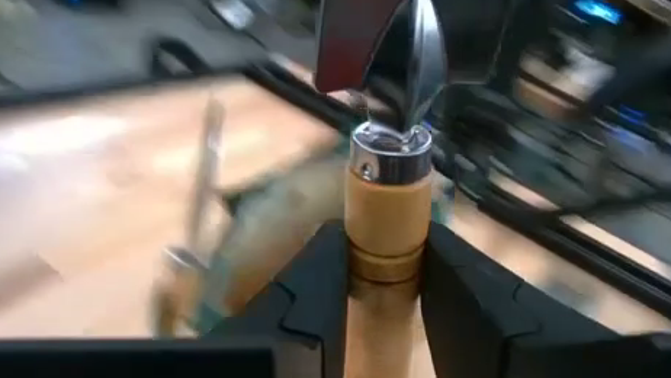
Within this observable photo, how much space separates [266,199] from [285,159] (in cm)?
44.8

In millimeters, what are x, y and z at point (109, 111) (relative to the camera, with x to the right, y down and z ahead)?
(-292, -101, 606)

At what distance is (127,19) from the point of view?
3.723 m

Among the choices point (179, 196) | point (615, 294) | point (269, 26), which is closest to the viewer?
point (179, 196)

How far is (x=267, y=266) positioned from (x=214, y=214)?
0.291 m

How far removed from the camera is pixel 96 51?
3.032 m

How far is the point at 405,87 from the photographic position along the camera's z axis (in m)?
0.086

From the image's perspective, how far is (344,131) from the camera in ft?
2.691

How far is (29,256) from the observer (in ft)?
1.199

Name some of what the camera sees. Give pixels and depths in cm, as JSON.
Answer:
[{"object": "trowel", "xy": [389, 233], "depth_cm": 9.2}]

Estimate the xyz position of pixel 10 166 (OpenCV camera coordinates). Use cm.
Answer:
(-30.5, -2.1, 44.2)

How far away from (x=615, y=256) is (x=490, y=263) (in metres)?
0.725

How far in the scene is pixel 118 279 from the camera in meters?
0.382

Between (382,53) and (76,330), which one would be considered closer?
(382,53)

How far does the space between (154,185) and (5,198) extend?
137 millimetres

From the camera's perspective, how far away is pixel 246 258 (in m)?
0.224

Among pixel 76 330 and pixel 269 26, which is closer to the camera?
pixel 76 330

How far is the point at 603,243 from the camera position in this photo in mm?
702
